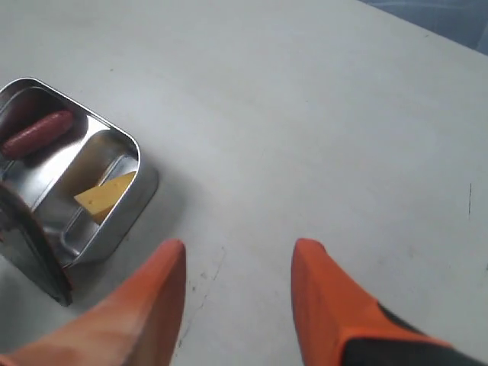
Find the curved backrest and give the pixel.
I can't answer that: there isn't a curved backrest in the photo.
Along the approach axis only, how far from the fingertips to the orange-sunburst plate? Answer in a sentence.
No orange-sunburst plate in view, so I can't say.
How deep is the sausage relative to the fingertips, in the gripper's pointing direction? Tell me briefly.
Roughly 332 mm ahead of the tips.
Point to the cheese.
(106, 197)
